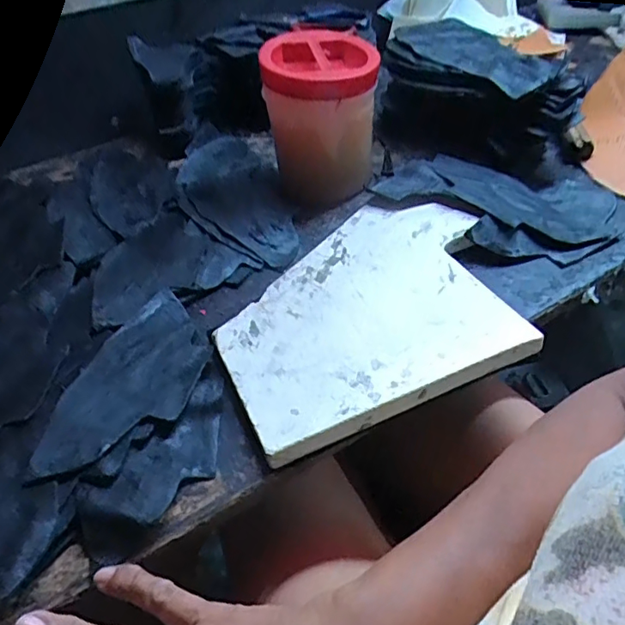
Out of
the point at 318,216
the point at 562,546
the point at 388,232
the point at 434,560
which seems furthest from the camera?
the point at 318,216

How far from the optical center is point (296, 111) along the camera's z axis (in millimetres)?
517

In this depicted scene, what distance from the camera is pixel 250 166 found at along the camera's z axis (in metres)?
0.656

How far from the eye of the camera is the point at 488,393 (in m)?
0.451

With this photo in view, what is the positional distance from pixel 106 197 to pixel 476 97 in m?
0.428

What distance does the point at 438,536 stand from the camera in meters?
0.271

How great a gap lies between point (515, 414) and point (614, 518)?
30.0 cm

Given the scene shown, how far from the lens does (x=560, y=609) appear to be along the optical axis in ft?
0.521

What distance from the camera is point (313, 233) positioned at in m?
0.561

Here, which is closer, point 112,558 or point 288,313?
point 112,558

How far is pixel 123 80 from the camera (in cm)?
72.7

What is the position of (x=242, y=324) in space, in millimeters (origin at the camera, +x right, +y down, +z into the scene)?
(-57, 10, 433)

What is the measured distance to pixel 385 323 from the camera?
16.79 inches

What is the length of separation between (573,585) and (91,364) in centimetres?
36.5

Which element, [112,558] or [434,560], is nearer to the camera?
[434,560]

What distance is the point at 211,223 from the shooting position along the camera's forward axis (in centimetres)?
55.1

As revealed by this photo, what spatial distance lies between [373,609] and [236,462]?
0.150 meters

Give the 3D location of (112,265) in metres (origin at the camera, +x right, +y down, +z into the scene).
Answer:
(-0.192, -0.045, 0.509)

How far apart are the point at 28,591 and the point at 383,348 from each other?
0.274 meters

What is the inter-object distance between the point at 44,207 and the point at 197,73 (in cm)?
25.6

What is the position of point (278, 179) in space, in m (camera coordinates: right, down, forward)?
(-0.039, -0.152, 0.602)

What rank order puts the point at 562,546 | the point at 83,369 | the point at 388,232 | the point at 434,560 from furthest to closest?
the point at 388,232 > the point at 83,369 > the point at 434,560 > the point at 562,546

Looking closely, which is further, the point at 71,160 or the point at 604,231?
the point at 71,160
